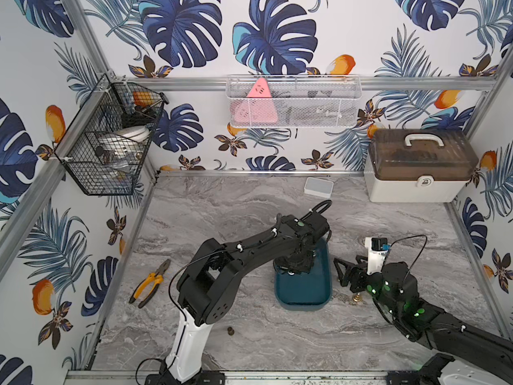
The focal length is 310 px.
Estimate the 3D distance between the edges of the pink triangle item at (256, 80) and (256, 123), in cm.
12.2
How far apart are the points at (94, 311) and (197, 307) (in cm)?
57.2
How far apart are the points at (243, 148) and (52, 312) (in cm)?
78.3
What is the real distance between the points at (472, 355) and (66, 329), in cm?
91.8
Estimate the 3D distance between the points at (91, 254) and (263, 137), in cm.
68.1
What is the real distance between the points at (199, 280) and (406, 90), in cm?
87.5
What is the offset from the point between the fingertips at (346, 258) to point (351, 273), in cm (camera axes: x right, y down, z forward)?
-0.7, 2.3, -9.3
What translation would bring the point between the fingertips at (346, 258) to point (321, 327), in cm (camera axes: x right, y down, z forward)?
-6.6, 19.8, 1.7
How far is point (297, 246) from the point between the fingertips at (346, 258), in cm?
22.9
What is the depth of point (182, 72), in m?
0.95
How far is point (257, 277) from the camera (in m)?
0.96
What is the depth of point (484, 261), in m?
1.04
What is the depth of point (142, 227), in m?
1.09
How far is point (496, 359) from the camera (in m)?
0.49
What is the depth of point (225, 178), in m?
1.23
